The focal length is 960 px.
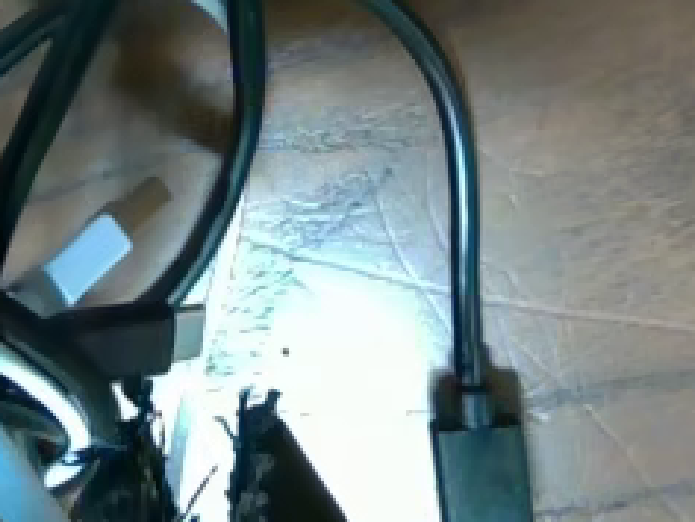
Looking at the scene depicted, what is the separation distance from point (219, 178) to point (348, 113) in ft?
0.078

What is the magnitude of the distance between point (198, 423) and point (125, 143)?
2.11 inches

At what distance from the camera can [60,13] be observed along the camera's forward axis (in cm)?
15.0

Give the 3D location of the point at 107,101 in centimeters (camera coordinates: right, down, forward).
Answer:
(-4.1, -2.7, 15.6)

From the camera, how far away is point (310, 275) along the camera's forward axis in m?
0.166

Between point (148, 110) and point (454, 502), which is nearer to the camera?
point (148, 110)

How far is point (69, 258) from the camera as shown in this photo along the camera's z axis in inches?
6.47

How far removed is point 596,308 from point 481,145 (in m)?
0.033

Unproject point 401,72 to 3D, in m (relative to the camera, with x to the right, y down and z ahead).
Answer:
(0.008, -0.030, 0.154)

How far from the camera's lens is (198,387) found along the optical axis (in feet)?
0.572

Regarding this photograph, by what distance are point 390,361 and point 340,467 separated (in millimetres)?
23

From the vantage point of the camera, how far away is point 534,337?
16.9 cm

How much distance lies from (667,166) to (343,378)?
6.3 centimetres

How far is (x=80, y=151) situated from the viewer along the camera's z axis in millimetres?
159

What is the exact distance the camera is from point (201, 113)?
157 mm

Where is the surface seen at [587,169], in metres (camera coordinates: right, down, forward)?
(0.037, -0.015, 0.159)

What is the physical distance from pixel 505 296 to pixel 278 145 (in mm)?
45

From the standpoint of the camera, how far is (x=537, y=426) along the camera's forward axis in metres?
0.174

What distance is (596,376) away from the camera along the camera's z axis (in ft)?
0.562
